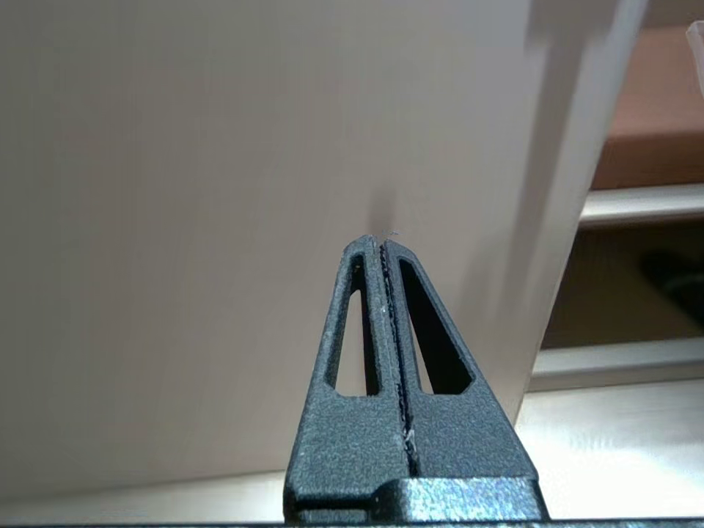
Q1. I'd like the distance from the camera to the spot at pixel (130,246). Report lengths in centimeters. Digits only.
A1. 49.7

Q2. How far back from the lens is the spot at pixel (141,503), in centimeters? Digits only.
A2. 79.8

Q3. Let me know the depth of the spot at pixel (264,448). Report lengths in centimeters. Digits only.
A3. 76.9

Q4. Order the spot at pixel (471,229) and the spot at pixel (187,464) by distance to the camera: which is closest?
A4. spot at pixel (471,229)

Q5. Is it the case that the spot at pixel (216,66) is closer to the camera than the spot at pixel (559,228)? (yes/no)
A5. Yes

